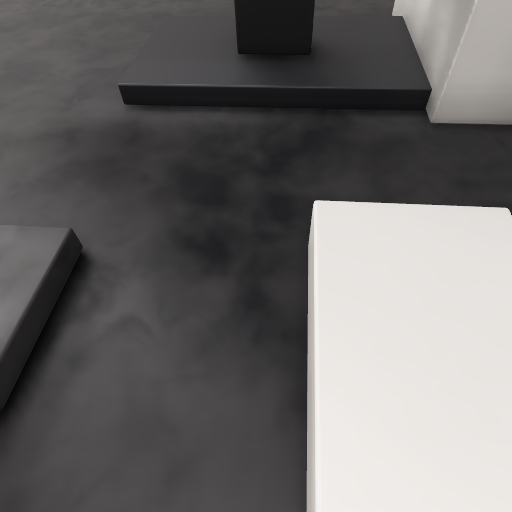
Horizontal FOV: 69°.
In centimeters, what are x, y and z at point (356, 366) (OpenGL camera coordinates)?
(3.8, -4.2, -14.1)

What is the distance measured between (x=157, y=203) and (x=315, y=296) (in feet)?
0.48

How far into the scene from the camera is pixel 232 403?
0.569 feet

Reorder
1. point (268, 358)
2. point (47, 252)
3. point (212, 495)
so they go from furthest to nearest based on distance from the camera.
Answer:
point (47, 252), point (268, 358), point (212, 495)

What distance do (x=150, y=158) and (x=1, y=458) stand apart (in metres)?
0.21

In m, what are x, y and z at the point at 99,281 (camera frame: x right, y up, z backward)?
(-0.092, -0.015, -0.220)

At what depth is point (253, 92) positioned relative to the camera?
323 mm

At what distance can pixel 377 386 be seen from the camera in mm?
136

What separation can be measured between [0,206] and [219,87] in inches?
7.67

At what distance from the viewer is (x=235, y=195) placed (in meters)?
0.26

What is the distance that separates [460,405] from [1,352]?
194 mm

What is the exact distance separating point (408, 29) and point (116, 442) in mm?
443

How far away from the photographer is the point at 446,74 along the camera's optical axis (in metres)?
0.28

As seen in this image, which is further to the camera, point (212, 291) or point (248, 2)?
point (248, 2)

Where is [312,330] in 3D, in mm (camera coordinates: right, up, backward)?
(24, -32, -161)

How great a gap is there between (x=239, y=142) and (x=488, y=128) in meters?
0.20

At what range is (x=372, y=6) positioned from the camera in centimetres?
47.9

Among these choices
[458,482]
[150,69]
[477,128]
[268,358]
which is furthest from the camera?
[150,69]

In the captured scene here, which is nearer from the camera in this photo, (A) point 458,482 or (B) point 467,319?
(A) point 458,482

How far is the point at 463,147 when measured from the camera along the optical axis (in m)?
0.29

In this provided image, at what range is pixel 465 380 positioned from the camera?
0.449 ft

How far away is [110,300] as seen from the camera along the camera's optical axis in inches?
8.31

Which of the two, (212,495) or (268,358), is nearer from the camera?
(212,495)
